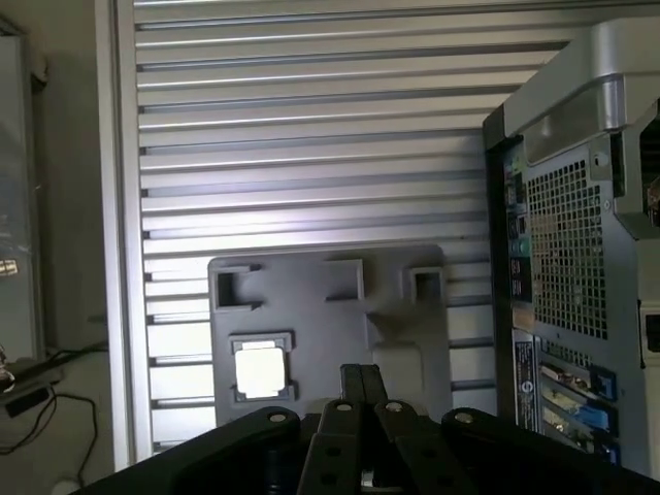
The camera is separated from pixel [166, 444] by 37 centimeters.
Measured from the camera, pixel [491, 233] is 36 centimeters away.
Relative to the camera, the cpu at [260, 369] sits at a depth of 35 centimeters.
